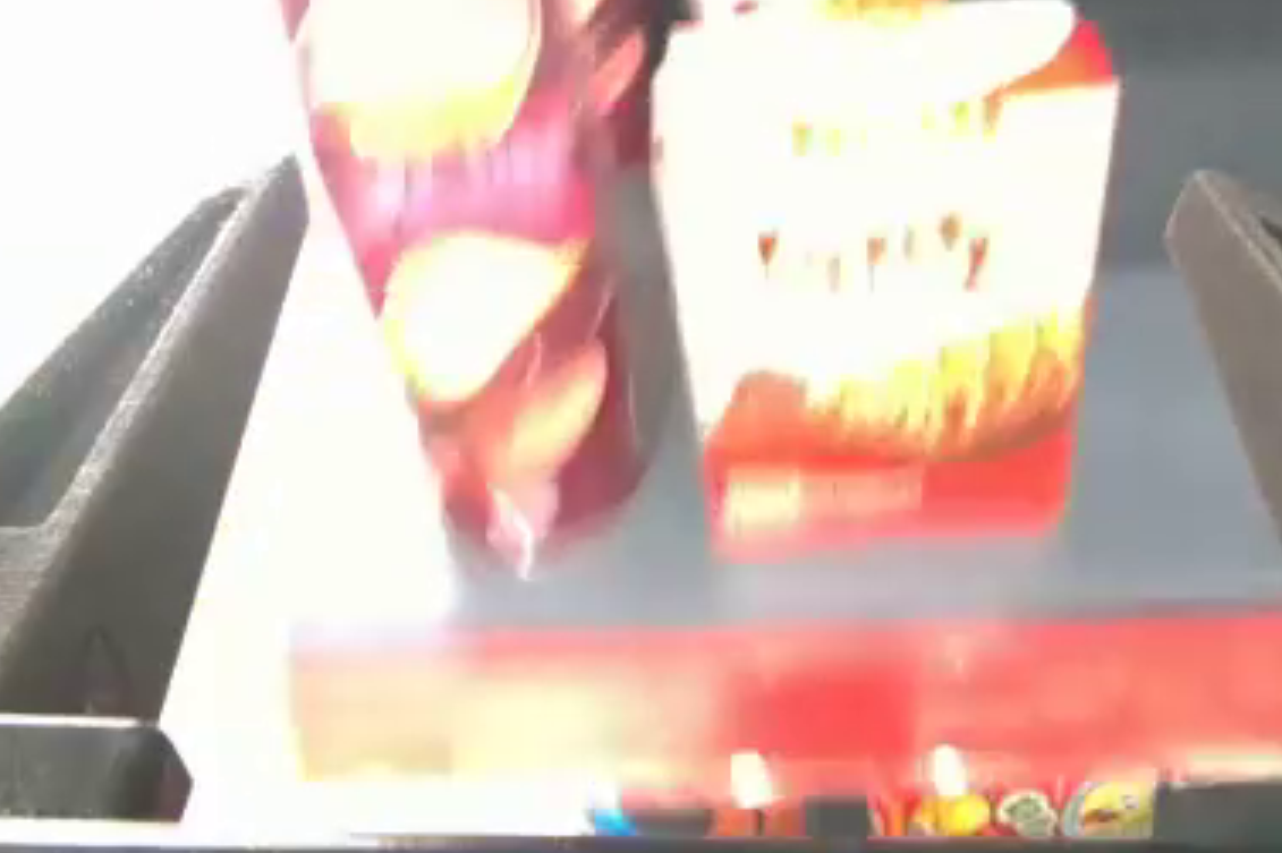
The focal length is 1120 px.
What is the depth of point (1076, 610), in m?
0.289
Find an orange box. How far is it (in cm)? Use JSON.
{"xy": [879, 137], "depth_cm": 23.7}
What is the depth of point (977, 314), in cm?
26.4
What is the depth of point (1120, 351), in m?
0.361
